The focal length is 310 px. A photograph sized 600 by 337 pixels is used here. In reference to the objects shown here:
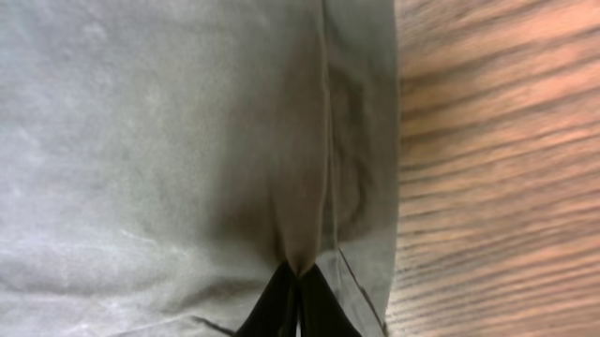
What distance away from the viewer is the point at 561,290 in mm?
109

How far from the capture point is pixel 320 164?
0.105 meters

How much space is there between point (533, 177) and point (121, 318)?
0.181 m

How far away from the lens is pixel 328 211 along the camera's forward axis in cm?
11.0

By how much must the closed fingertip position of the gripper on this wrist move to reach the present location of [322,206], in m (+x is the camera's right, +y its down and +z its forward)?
(0.009, -0.021, 0.014)

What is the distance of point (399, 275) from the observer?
4.57 inches

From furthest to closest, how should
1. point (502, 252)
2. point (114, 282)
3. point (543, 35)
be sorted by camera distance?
point (114, 282) > point (502, 252) > point (543, 35)

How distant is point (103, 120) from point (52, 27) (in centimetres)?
3.3

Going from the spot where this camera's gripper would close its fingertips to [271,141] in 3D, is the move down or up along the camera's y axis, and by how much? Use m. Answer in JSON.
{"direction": "up", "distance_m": 0.044}

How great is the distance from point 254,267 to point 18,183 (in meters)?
0.103

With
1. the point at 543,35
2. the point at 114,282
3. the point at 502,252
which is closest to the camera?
the point at 543,35

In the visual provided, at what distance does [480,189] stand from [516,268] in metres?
0.035

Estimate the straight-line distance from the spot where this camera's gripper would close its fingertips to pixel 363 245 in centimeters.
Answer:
3.1

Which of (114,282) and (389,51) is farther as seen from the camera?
(114,282)

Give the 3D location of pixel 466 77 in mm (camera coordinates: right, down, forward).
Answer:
(51, -27, 91)

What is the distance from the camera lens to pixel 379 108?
97 millimetres

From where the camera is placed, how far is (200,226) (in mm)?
120

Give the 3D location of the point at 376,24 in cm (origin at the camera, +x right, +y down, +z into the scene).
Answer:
(2.4, -4.2, 9.0)

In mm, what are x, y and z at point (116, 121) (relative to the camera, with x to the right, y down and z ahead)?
(-67, -17, 111)

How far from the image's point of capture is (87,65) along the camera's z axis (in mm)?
105

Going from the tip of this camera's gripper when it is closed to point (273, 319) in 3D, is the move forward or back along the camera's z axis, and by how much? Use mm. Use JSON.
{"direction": "back", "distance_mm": 35}

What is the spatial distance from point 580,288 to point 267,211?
0.116 metres

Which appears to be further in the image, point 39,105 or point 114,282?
point 114,282

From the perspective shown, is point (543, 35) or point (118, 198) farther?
point (118, 198)

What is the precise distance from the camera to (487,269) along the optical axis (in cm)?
11.0

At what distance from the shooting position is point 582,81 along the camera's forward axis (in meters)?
0.088

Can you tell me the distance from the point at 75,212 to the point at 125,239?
0.077 ft
